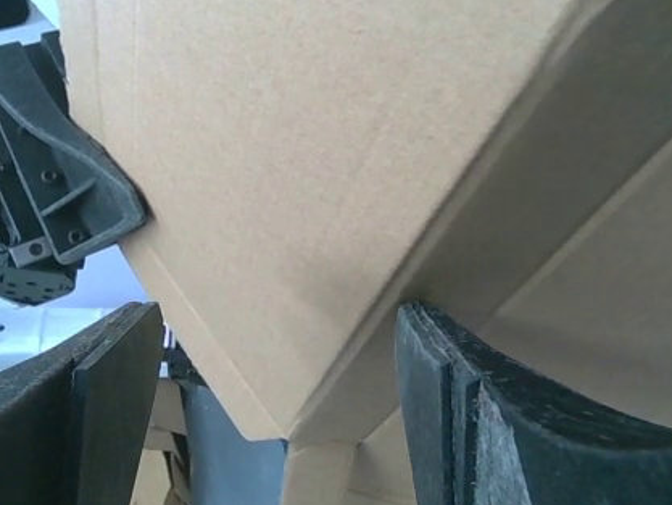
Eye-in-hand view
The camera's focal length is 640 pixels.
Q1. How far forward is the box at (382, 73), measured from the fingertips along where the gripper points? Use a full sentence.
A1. Ignoring sideways offset, the box at (382, 73) is ahead of the fingertips along the gripper's pointing direction by 1.1 centimeters.

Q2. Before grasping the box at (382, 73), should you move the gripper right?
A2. Yes

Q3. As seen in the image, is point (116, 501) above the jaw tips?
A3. No.

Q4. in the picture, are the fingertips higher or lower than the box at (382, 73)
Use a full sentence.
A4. In the picture, the fingertips appear lower than the box at (382, 73).

